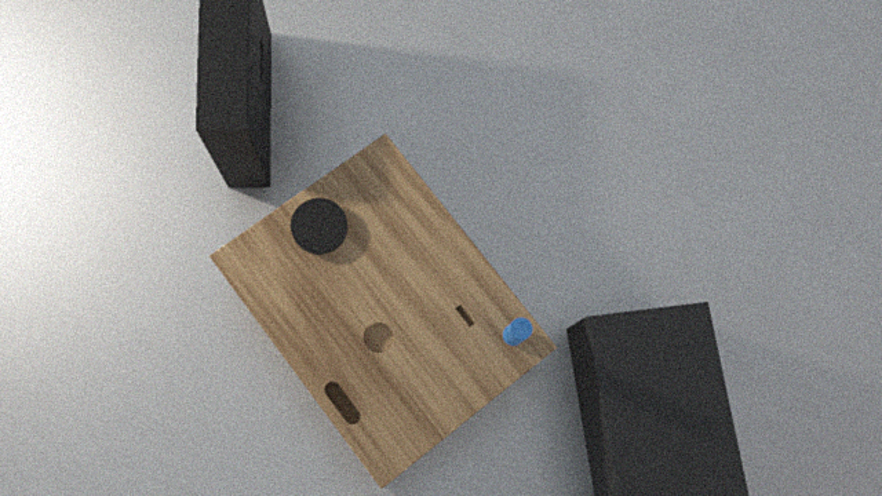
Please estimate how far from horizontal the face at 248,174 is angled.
90 deg
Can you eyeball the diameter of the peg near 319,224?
33 millimeters
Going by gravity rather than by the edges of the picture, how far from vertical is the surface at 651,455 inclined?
90 deg
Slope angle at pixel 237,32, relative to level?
0 deg
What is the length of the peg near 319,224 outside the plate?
6 millimeters
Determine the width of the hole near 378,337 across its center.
18 millimeters
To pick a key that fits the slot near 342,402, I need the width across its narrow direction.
9 millimeters
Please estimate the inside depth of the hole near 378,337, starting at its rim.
5 millimeters
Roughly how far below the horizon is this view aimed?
75 deg
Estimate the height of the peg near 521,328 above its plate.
28 millimeters
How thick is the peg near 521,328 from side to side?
12 millimeters
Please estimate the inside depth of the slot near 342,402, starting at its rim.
15 millimeters
